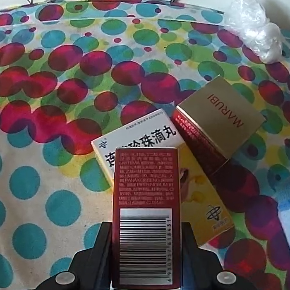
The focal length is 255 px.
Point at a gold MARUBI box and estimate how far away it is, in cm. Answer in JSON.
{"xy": [220, 120], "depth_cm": 14.4}
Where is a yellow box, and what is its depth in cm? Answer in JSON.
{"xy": [209, 211], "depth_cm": 14.0}
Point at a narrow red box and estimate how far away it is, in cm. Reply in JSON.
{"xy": [146, 211], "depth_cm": 10.1}
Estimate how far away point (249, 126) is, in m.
0.14
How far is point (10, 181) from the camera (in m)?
0.16
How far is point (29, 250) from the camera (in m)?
0.15
